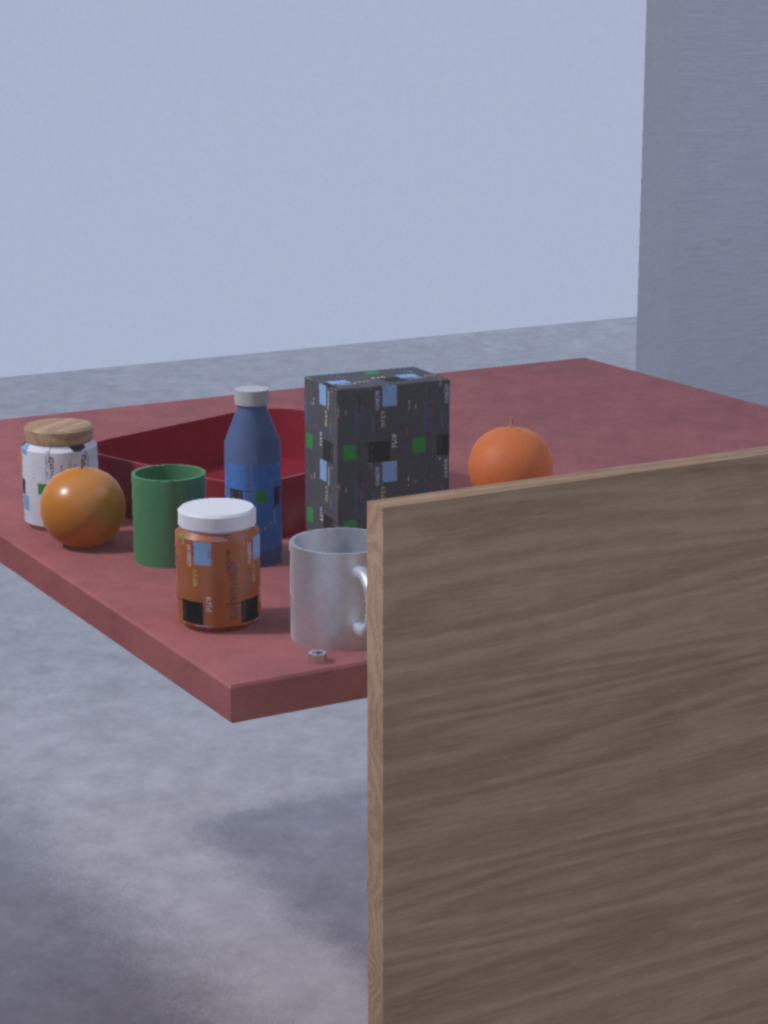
(1) If you measured straight from the spot at pixel (459, 426) to the jar at (217, 565) with a ruler, what would you get?
[A] 1 foot [B] 3 feet
Solution: B
(2) Q: distance between the spot at pixel (326, 811) and the bottle at (256, 467)?
[A] 9 feet [B] 4 feet [C] 2 feet
Solution: B
(3) How far is it from the mug at (329, 589) over to the spot at pixel (306, 351)?
[A] 17 feet [B] 27 feet [C] 41 feet
Solution: A
